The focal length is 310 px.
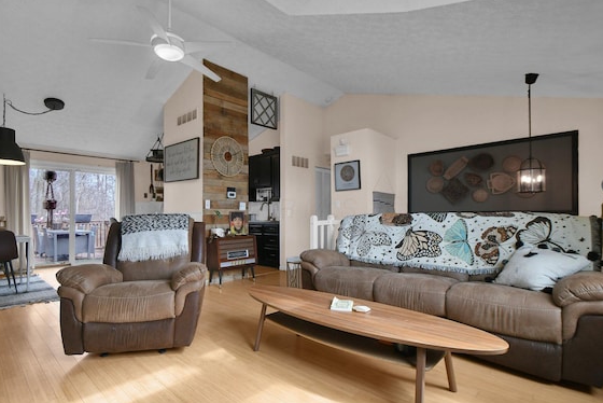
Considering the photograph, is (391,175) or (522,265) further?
(391,175)

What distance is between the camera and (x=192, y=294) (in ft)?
7.17

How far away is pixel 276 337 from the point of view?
246cm

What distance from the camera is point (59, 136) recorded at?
5177 mm

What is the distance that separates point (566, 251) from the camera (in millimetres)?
2413

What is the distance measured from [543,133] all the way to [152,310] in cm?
471

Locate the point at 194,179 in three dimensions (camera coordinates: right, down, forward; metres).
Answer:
(-1.57, -0.32, 4.47)

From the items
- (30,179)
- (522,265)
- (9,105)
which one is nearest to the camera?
(522,265)

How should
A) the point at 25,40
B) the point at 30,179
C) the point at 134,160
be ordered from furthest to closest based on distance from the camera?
the point at 134,160 > the point at 30,179 > the point at 25,40

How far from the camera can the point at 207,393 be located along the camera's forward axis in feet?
5.51

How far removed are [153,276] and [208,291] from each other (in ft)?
4.72

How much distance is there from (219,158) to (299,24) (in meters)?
2.23

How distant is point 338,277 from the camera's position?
9.04ft

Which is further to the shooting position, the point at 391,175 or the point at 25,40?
the point at 391,175

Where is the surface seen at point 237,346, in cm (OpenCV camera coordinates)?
(-48, 109, 229)

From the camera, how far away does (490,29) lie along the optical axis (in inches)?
94.8

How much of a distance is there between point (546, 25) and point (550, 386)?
7.41ft

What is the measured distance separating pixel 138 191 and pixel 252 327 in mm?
5207

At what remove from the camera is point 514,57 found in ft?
9.33

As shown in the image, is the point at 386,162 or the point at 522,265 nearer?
the point at 522,265

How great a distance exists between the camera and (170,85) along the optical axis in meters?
4.72

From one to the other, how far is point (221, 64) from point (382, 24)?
2661 mm

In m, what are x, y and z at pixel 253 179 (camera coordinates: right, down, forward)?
(-0.98, -0.44, 6.27)
